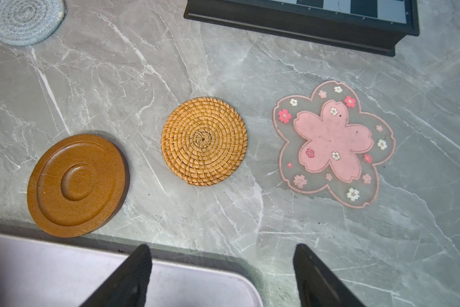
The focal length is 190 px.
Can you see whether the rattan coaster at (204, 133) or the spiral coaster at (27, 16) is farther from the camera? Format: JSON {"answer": "spiral coaster"}
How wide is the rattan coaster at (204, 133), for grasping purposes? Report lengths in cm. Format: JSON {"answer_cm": 10.6}
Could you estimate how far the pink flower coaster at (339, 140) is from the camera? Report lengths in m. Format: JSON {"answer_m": 0.246}
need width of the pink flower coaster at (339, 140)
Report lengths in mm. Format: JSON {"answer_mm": 148}
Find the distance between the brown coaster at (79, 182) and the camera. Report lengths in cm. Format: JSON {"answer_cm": 23.0}
